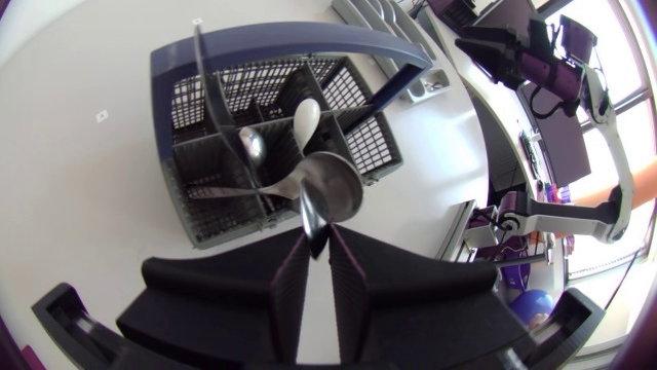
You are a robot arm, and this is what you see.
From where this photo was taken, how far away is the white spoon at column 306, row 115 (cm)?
19.2
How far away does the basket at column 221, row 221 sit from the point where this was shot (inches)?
9.5
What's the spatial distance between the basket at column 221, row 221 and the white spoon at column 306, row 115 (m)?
0.152
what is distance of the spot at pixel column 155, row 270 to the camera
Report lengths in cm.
3.7
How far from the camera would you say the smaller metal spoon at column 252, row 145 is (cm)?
17.8
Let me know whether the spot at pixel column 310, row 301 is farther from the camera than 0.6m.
No.
